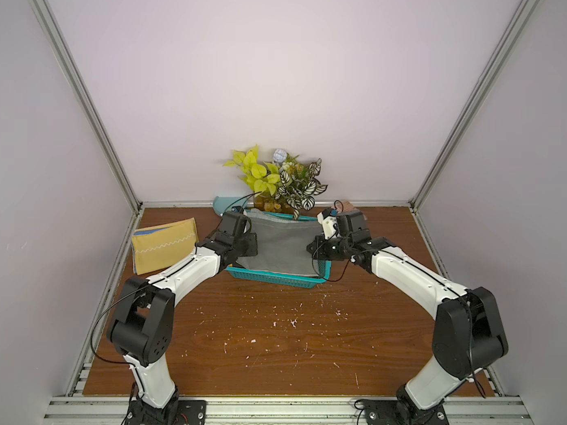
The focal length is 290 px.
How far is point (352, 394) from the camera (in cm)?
78.5
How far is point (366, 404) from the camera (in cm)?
76.2
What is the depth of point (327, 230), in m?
0.819
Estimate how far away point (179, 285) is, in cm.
53.6
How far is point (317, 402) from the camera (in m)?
0.782
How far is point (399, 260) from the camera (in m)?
0.591
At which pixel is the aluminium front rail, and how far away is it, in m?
(338, 415), 0.764 m
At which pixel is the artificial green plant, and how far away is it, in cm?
(285, 184), 94.2 cm
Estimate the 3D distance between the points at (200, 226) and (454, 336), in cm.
90.7
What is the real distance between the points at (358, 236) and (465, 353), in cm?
31.1
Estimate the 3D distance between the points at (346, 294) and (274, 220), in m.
0.337
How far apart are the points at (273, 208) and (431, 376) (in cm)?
68.5
